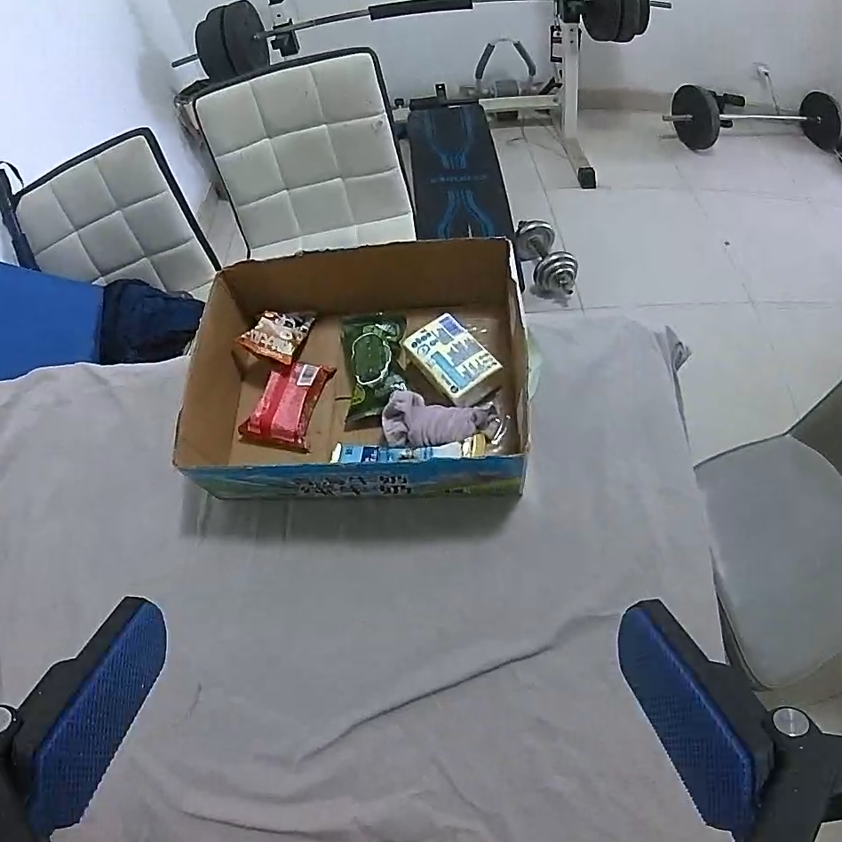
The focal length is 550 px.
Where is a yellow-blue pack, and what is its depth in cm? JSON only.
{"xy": [453, 356], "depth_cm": 54.3}
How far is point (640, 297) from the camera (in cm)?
135.0
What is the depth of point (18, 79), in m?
0.821
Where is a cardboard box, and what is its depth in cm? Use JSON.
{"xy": [195, 385], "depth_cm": 54.0}
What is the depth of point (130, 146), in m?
0.872
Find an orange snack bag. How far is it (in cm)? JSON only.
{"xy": [277, 337], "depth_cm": 59.4}
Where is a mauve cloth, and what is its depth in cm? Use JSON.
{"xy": [435, 421], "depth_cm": 52.3}
